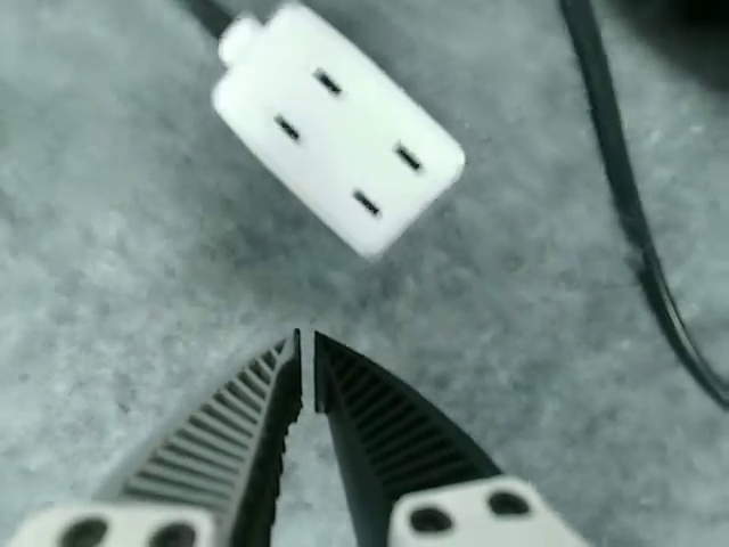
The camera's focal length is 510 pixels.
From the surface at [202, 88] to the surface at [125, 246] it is 5 centimeters.
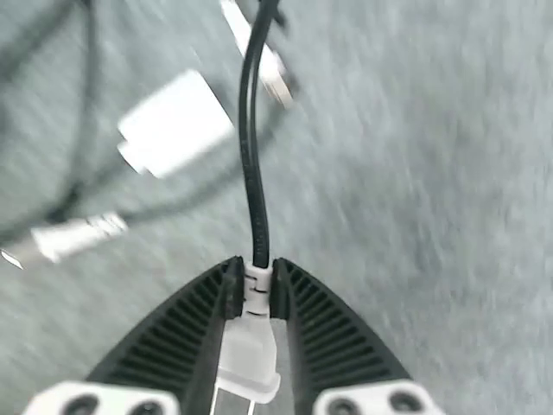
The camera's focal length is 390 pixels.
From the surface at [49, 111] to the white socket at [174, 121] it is 7 centimeters.
